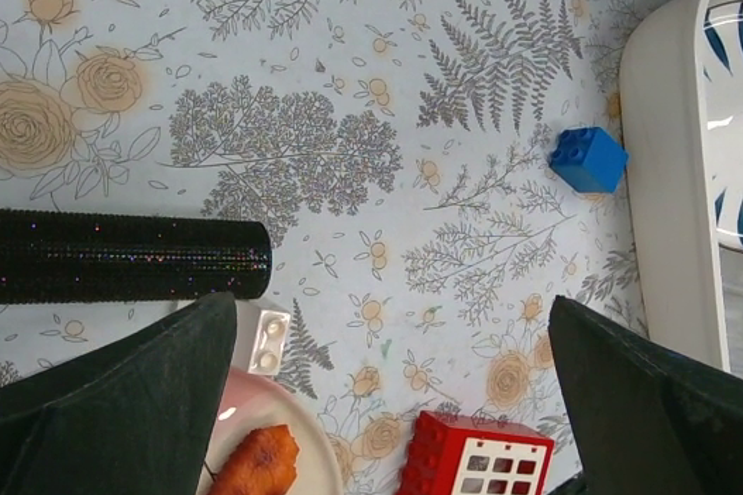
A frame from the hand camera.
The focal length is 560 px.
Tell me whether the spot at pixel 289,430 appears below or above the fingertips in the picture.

Below.

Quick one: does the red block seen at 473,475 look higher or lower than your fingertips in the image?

Lower.

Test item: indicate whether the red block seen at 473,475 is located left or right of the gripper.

Right.

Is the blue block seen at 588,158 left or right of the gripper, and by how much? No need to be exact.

130 millimeters to the right.

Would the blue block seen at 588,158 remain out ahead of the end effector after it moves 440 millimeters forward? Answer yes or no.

No.

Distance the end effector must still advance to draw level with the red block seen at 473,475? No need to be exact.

26 millimeters.

